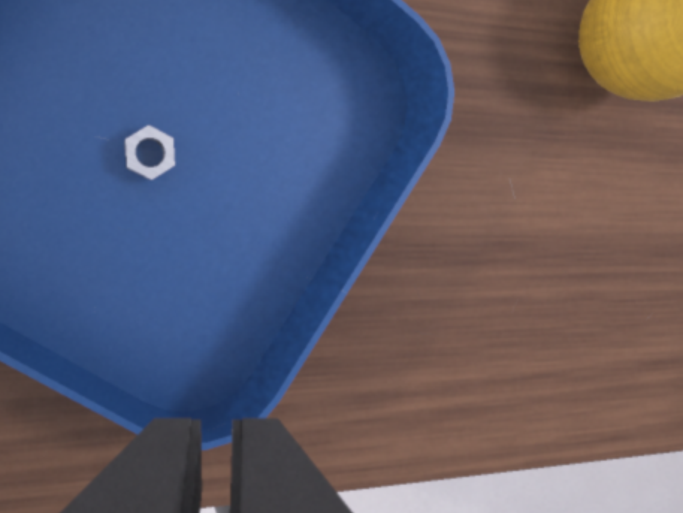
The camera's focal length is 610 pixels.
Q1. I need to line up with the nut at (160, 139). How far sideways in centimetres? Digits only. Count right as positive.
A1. -2.3

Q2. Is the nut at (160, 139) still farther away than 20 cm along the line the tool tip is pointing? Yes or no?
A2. No

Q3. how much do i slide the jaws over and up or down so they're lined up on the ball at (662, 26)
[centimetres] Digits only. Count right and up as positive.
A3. 15.6, 6.1

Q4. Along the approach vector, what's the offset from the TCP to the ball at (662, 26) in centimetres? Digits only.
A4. 13.9

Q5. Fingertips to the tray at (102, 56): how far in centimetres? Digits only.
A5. 15.1

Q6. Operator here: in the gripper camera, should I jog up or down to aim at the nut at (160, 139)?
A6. up

